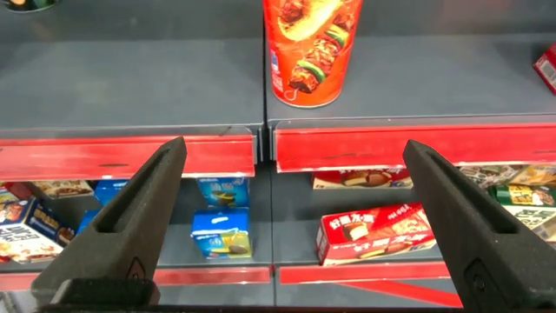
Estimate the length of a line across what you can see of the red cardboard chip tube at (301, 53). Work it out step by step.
Physical size ~ 6.7 cm
Edge pixels: (268, 53), (350, 53)
Size in pixels = 350 - 268 = 82 px
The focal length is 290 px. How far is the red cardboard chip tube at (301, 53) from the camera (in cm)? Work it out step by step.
Depth = focal length * physical size / size in pixels = 290 * 6.7 / 82 = 23.7 cm
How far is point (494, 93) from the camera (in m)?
0.27
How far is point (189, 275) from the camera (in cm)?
58.9
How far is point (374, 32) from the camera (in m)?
0.34
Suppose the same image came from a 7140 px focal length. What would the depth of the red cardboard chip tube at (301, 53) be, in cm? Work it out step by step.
Depth = focal length * physical size / size in pixels = 7140 * 6.7 / 82 = 583.4 cm
